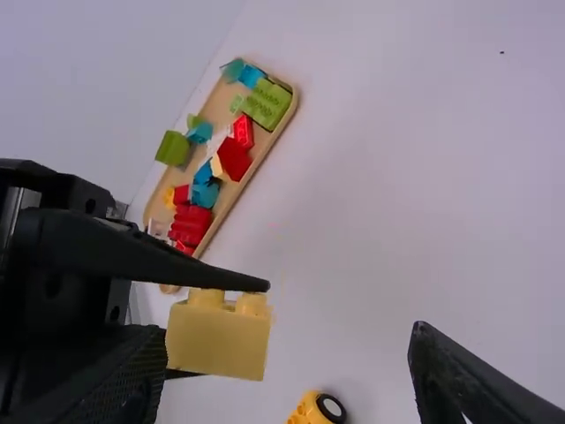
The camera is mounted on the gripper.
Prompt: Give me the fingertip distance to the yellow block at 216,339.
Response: That's about 2.8 cm.

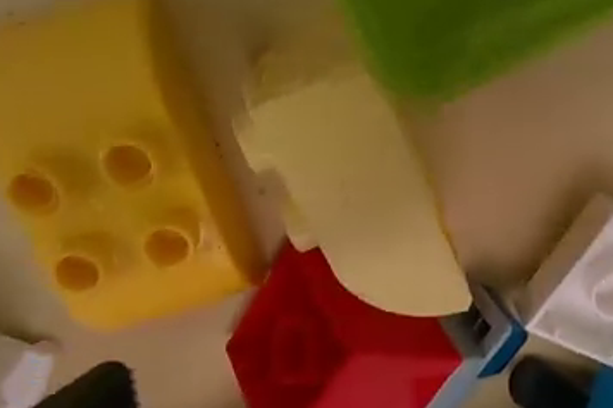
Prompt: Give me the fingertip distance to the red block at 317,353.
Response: That's about 4.5 cm.

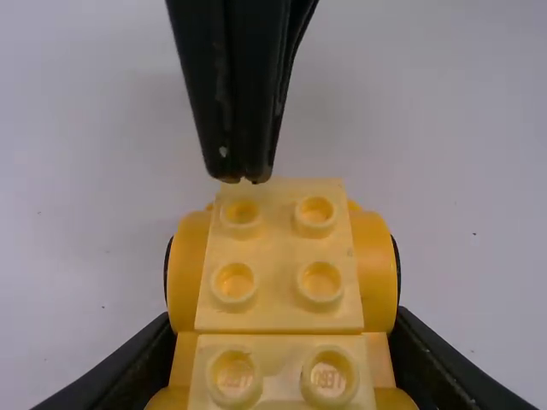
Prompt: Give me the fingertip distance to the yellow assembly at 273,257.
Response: That's about 3.3 cm.

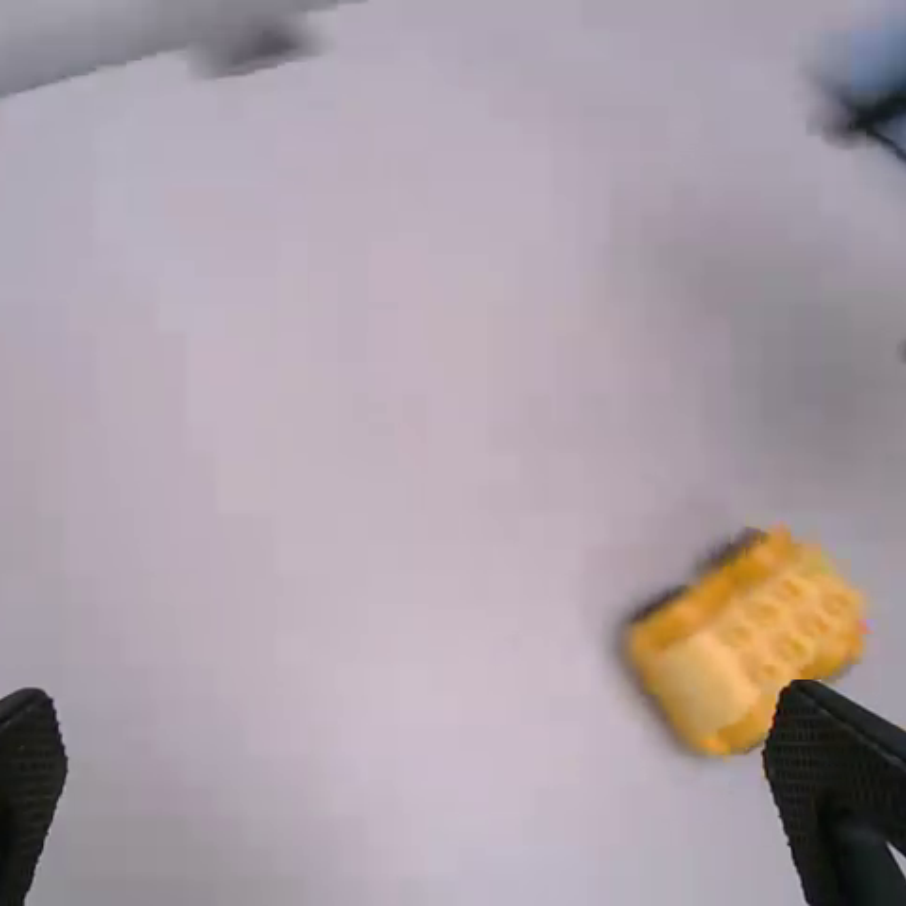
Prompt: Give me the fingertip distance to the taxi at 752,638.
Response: That's about 22.1 cm.

